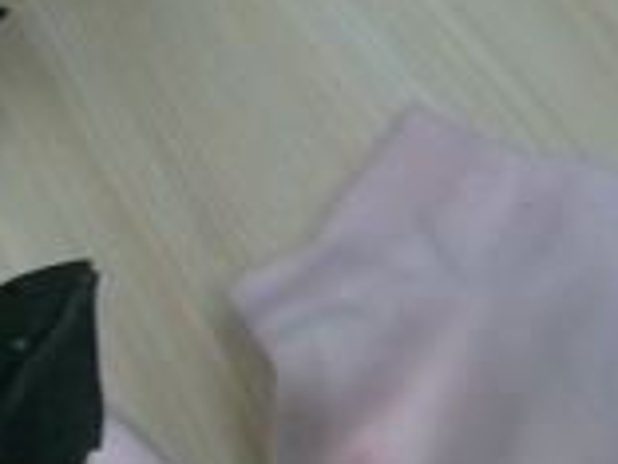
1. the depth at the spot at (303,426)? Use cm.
It's 17.6 centimeters away.
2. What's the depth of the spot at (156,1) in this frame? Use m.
Looks like 0.211 meters.
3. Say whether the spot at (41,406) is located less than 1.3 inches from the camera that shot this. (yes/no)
No.
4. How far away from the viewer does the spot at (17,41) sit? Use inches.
Roughly 8.1 inches.
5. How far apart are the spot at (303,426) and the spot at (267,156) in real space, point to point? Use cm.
The distance is about 6.1 centimeters.
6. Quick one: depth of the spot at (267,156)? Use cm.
The spot at (267,156) sits about 19.7 centimeters away.
